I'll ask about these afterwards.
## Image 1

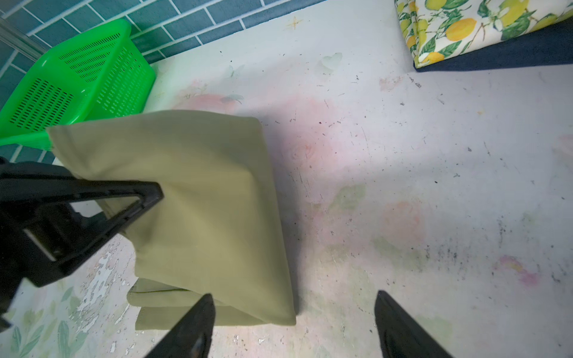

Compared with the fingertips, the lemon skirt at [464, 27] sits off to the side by 184mm right.
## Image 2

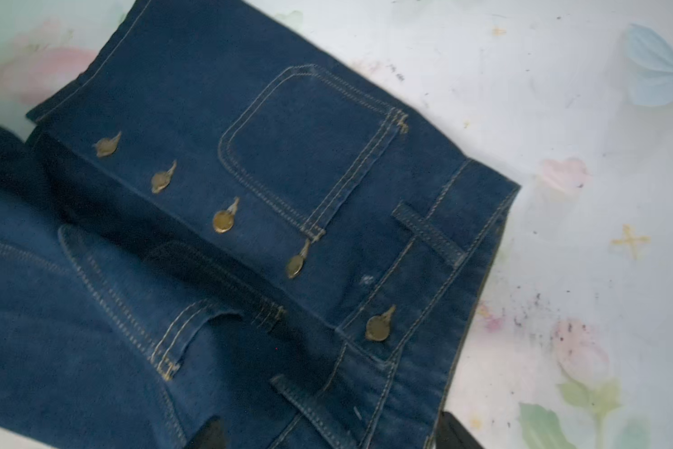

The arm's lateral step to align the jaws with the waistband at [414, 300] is 69mm right.
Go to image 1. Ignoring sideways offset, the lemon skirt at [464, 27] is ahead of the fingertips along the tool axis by 198mm.
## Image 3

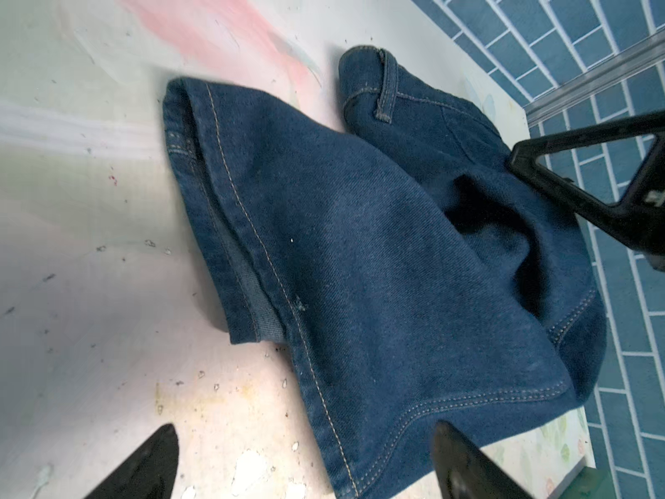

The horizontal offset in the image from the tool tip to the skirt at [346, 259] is 22mm right.
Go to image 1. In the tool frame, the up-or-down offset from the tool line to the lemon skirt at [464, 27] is 131mm up.
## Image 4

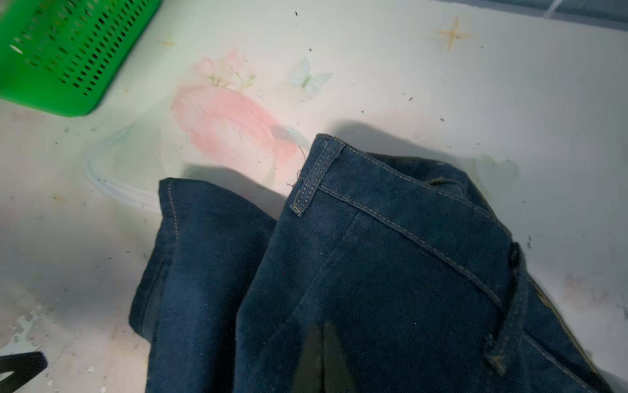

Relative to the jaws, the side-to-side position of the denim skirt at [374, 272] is 34mm right.
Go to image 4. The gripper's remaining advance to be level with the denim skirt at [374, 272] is 41mm.
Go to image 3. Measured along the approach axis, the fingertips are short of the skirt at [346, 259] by 75mm.
